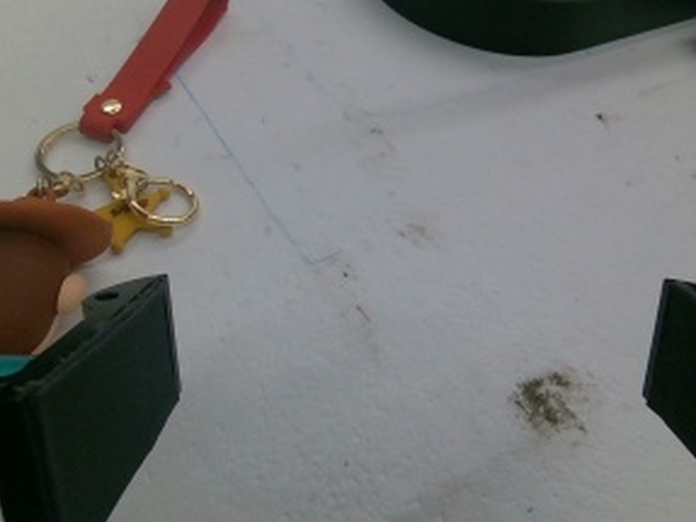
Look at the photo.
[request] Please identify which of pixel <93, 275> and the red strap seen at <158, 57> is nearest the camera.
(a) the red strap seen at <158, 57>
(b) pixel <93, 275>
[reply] b
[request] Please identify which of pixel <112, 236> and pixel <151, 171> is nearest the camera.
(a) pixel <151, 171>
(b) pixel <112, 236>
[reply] b
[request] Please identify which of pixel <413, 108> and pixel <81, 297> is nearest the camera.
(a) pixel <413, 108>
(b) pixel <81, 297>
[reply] b
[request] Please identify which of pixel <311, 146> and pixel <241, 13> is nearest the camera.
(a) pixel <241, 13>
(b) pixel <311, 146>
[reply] b
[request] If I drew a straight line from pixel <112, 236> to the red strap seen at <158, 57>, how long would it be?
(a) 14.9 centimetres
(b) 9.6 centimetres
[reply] b
